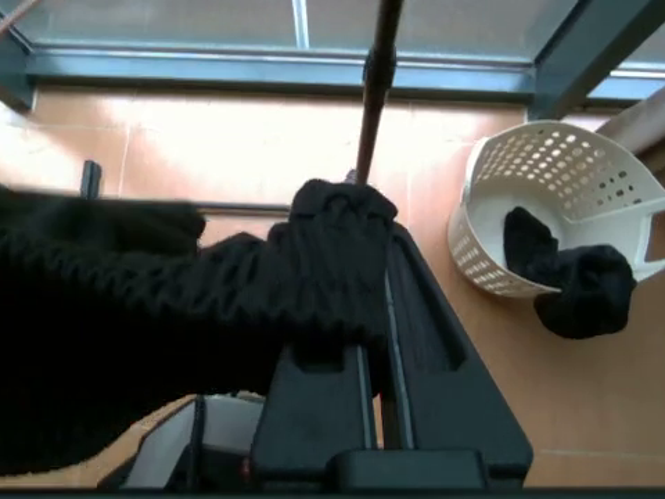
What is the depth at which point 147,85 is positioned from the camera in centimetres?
125.5

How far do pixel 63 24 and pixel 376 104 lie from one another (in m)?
1.096

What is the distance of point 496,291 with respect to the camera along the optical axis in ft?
3.672

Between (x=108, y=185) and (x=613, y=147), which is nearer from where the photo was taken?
(x=613, y=147)

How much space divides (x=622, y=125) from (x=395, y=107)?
57.8 cm

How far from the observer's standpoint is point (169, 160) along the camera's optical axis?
1.235 metres

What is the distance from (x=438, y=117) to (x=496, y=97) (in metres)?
0.173

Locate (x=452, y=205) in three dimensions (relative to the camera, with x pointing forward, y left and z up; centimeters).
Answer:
(123.2, -33.0, 12.0)

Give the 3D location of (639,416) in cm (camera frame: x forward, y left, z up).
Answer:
(114.1, -78.6, -42.8)

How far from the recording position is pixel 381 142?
4.126ft

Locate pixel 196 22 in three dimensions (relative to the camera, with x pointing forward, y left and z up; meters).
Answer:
(1.137, 0.348, 0.581)

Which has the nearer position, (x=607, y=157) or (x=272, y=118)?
(x=607, y=157)

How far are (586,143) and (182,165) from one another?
3.297 ft

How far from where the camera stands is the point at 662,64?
4.024 ft

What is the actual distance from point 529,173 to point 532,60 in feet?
1.126

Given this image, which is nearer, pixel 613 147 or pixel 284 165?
pixel 613 147

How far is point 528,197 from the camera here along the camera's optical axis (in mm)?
1217

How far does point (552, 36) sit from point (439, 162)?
1.369 ft

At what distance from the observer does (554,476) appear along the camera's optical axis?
1105 millimetres

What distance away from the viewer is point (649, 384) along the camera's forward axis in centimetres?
115.8

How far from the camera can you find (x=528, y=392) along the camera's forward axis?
1145 millimetres
